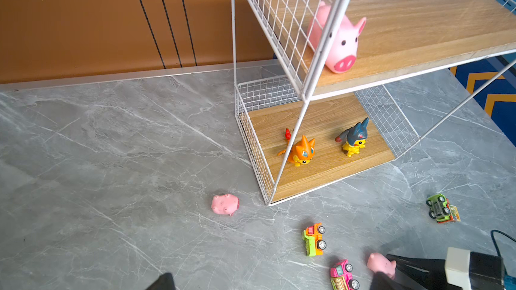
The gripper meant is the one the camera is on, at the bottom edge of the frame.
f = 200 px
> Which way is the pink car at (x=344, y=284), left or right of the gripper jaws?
Confirmed: right.
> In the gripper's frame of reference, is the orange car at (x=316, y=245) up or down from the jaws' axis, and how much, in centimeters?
Shift 15.6 cm down.
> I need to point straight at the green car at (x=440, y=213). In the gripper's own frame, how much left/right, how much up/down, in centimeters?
The gripper should go 32.1 cm to the right and 15.4 cm down.
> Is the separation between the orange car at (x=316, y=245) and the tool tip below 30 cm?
yes
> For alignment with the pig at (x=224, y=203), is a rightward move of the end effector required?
no
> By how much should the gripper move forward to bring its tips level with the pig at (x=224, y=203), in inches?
Estimated 8.1 in.
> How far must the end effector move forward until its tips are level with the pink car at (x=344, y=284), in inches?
The pink car at (x=344, y=284): 5.3 in.
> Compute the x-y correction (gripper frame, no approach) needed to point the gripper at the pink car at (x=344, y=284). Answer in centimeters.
The in-plane displacement from the gripper axis to the pink car at (x=344, y=284) amounts to 10.8 cm to the right and 19.2 cm down.
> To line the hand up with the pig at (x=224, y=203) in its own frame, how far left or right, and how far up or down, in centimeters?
In gripper coordinates, pointing the fingers straight at the pig at (x=224, y=203) calls for a shift of 7.6 cm to the left and 10.3 cm down.
